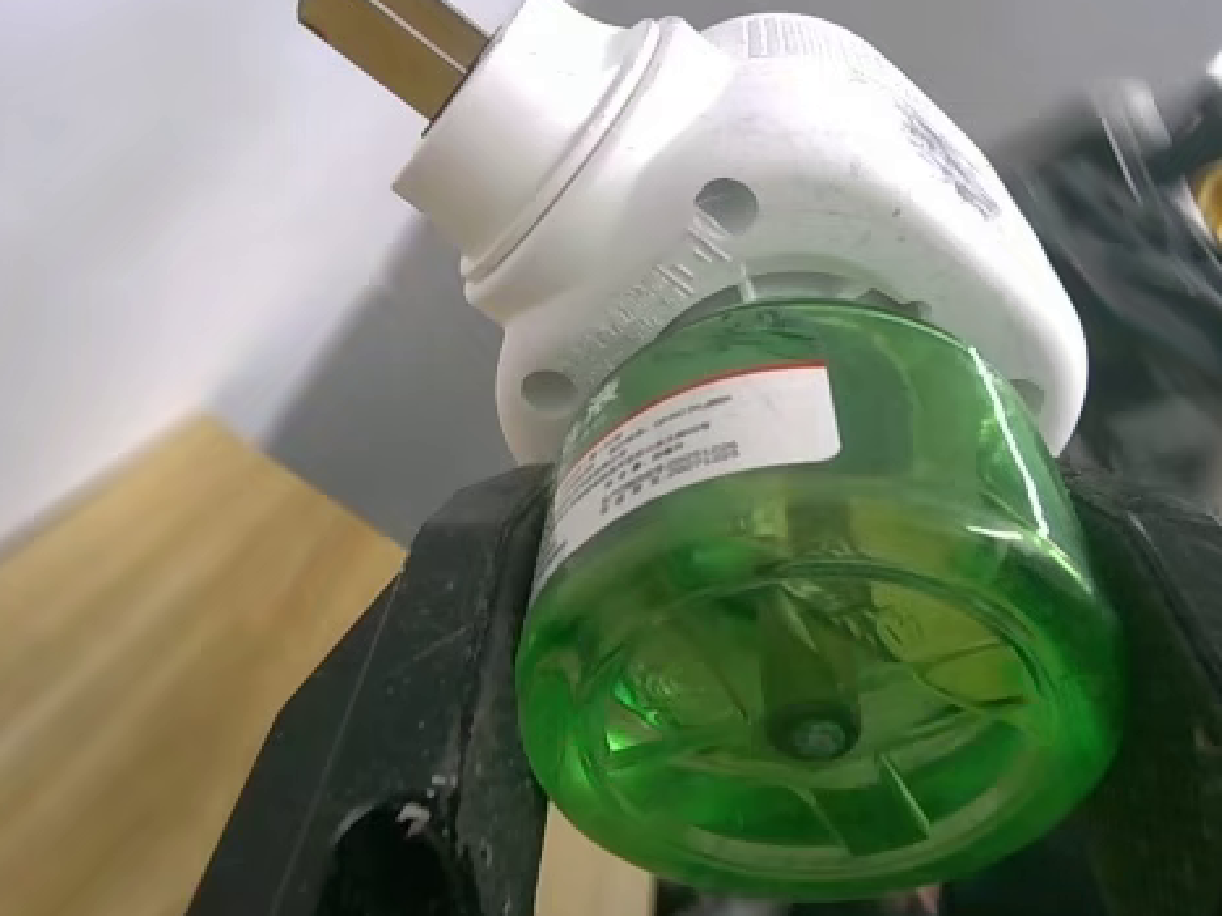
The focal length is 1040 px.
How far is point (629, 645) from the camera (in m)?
0.068
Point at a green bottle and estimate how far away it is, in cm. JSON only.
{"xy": [825, 621], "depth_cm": 6.6}
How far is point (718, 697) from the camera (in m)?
0.071
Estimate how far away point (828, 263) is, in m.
0.092
